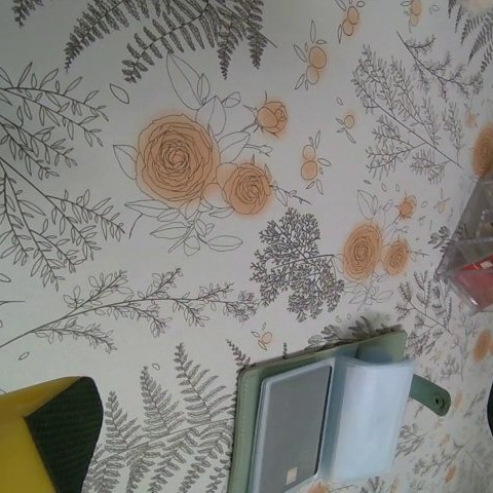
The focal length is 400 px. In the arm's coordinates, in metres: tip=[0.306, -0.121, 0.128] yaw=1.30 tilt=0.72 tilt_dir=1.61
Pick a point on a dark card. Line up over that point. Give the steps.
Dark card: pixel (288, 431)
Spot straight below the gripper: (127, 278)
Gap right in the image ≈ 0.084 m
Gap up in the image ≈ -0.121 m
Image right, in the arm's axes = (cos(yaw), sin(yaw)) = (cos(1.30), sin(1.30)) = (0.267, 0.964)
Image up, in the arm's axes = (-sin(yaw), cos(yaw)) = (-0.964, 0.267)
Move = gap right · image right + gap up · image up = 0.084 · (0.267, 0.964) + (-0.121) · (-0.964, 0.267) = (0.139, 0.049) m
New position = tip + move = (0.306, -0.121) + (0.139, 0.049) = (0.445, -0.072) m
Length of the move = √(0.139² + 0.049²) = 0.147 m
Lined up already (within 0.02 m)? 0.147 ≥ 0.02, so no
